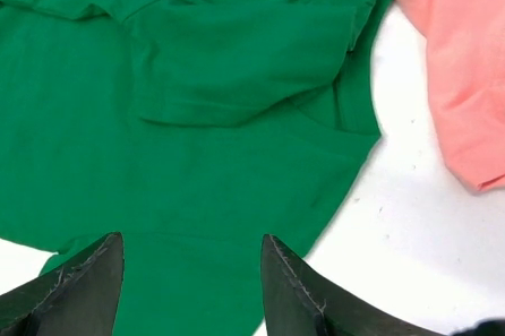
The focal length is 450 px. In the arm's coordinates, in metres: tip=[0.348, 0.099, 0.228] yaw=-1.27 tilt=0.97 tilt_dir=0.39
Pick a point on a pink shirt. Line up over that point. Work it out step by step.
Pink shirt: pixel (482, 3)
Spot straight below the gripper: (236, 235)
Gap right in the image ≈ 0.188 m
Gap up in the image ≈ 0.175 m
Image right, in the arm's axes = (cos(yaw), sin(yaw)) = (cos(-1.27), sin(-1.27)) = (0.296, -0.955)
Image up, in the arm's axes = (-sin(yaw), cos(yaw)) = (0.955, 0.296)
Move = gap right × image right + gap up × image up = 0.188 × (0.296, -0.955) + 0.175 × (0.955, 0.296) = (0.223, -0.128) m
Goal = tip + move = (0.348, 0.099) + (0.223, -0.128) = (0.571, -0.029) m
Distance to move = √(0.223² + (-0.128)²) = 0.257 m
Lined up before the move (within 0.02 m)? 0.257 ≥ 0.02, so no
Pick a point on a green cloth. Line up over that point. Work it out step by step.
Green cloth: pixel (54, 84)
Spot straight below the gripper: (236, 235)
Gap right in the image ≈ -0.158 m
Gap up in the image ≈ 0.132 m
Image right, in the arm's axes = (cos(yaw), sin(yaw)) = (cos(-1.27), sin(-1.27)) = (0.296, -0.955)
Image up, in the arm's axes = (-sin(yaw), cos(yaw)) = (0.955, 0.296)
Move = gap right × image right + gap up × image up = -0.158 × (0.296, -0.955) + 0.132 × (0.955, 0.296) = (0.079, 0.190) m
Goal = tip + move = (0.348, 0.099) + (0.079, 0.190) = (0.427, 0.289) m
Distance to move = √(0.079² + 0.190²) = 0.206 m
Lined up before the move (within 0.02 m)? 0.206 ≥ 0.02, so no
